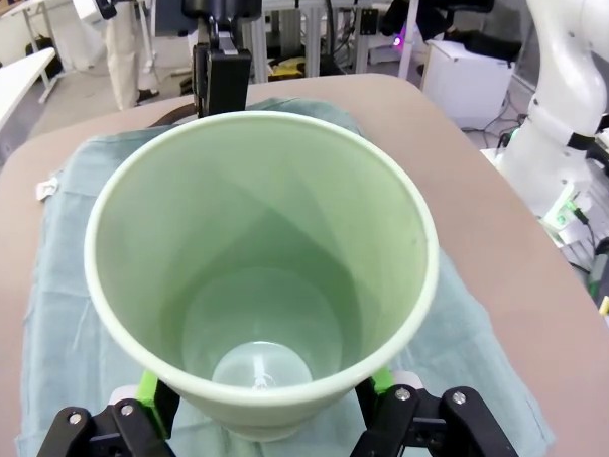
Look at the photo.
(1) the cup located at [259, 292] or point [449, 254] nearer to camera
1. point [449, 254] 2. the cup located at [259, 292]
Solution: 2
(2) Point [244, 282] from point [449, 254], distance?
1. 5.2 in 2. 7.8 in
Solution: 2
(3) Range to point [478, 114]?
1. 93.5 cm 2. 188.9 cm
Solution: 2
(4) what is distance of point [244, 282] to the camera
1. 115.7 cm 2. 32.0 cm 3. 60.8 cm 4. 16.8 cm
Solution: 4
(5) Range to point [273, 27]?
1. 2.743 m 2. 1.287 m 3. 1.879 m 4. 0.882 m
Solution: 3
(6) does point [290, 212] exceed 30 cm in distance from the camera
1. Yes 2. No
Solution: 2
